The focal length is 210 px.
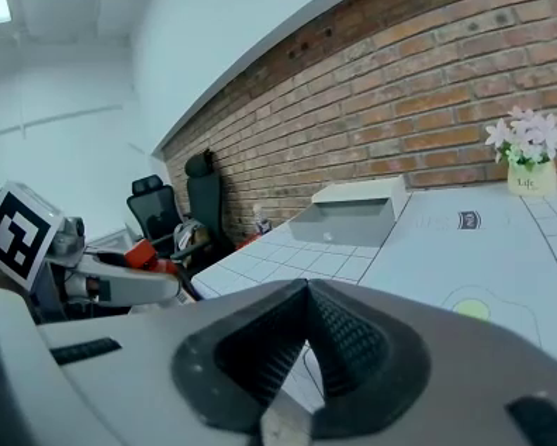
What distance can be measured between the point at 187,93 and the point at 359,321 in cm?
152.0

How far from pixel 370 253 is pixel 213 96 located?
4.322ft

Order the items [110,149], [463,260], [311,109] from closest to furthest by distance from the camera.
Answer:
1. [463,260]
2. [311,109]
3. [110,149]

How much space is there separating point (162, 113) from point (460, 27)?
2120 millimetres

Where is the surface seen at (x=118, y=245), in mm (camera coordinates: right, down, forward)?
(-1921, 336, 2337)

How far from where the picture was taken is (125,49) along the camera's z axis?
208.6 centimetres

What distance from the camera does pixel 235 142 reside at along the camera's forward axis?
1.214 metres

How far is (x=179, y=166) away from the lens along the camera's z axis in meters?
2.136

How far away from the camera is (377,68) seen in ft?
1.670

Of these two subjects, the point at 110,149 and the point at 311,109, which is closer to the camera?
the point at 311,109

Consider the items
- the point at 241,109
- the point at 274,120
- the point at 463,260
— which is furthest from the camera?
the point at 241,109

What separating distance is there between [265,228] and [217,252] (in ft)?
1.600

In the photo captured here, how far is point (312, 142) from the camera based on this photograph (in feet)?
2.692

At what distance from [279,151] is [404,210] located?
25.76 inches

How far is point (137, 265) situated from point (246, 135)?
3.422 ft

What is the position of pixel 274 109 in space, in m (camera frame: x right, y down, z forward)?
(-0.025, -0.521, 0.887)

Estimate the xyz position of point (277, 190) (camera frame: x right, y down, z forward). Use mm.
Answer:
(-5, -168, 1107)

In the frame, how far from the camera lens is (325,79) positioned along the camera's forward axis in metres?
0.651

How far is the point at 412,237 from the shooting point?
392 mm

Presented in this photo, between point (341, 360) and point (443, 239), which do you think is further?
point (443, 239)

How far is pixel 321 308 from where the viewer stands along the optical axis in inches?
3.90

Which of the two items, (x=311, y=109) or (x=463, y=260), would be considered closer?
(x=463, y=260)

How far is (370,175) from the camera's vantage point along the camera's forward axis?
0.700 meters
